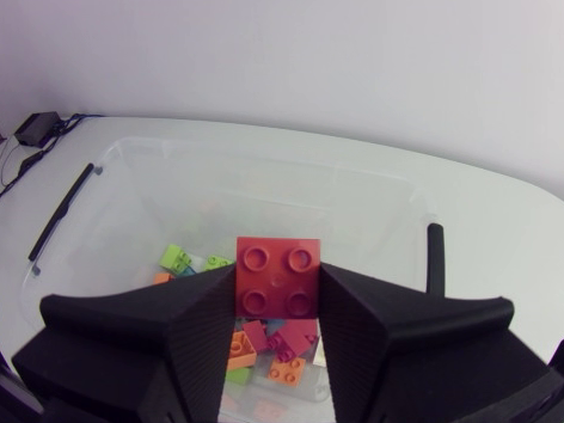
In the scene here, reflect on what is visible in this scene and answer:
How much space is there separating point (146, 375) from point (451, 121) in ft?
1.60

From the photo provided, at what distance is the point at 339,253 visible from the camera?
0.799 ft

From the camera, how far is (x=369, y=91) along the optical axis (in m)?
0.39

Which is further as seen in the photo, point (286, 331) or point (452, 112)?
point (452, 112)

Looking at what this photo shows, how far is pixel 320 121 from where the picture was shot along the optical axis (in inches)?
18.30

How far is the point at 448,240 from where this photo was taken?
1.080 ft

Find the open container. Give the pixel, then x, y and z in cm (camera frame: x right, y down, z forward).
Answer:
(136,201), at (-15.3, -0.9, 25.7)

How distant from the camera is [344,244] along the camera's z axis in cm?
23.2

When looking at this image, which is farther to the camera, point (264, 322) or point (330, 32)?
point (330, 32)

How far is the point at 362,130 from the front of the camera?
0.45 meters

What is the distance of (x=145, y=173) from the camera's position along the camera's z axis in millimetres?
242

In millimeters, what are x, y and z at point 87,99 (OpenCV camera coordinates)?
(-549, -307, 574)

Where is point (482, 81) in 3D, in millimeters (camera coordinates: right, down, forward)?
(307, -193, 296)

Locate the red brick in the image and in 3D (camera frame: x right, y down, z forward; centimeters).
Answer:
(276, 275), at (-0.2, 2.3, 9.7)

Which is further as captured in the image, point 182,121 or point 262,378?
point 182,121

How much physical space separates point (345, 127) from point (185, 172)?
328mm

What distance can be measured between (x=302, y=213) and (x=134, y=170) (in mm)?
169

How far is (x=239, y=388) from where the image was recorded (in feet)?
0.81

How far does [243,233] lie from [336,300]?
200 millimetres
